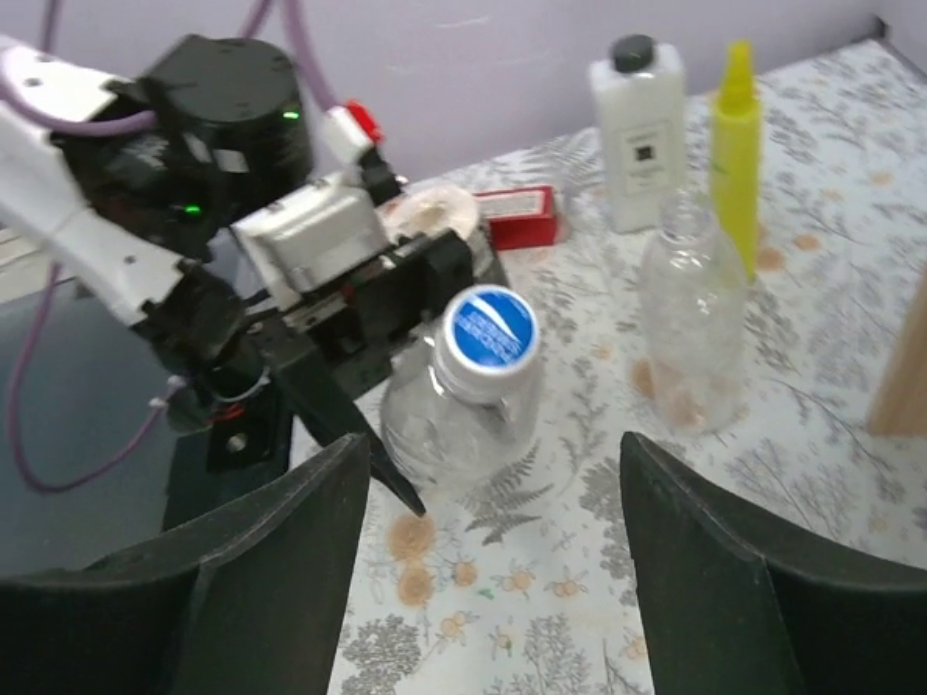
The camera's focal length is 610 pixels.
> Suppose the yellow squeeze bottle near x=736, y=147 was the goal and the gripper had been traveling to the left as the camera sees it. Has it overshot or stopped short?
overshot
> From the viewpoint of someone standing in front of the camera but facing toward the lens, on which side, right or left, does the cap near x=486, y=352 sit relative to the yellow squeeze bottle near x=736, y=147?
right
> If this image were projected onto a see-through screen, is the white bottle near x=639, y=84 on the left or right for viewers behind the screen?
left
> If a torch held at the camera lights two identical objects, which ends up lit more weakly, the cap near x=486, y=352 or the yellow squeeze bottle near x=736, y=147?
the yellow squeeze bottle
